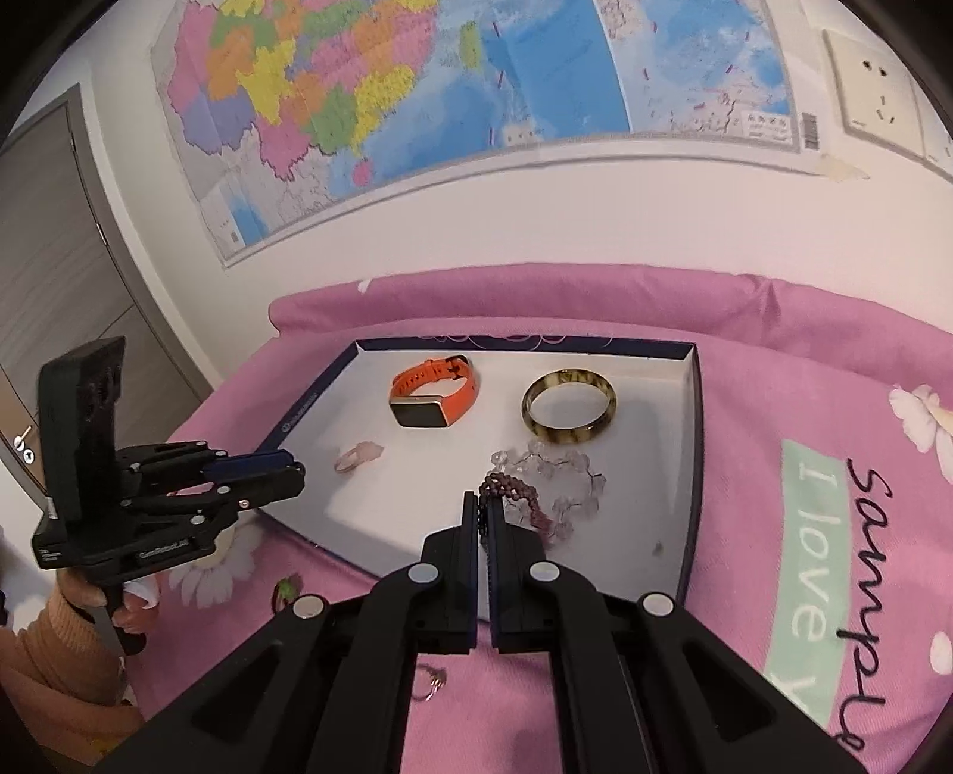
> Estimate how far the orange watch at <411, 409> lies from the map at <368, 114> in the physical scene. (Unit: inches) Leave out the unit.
12.0
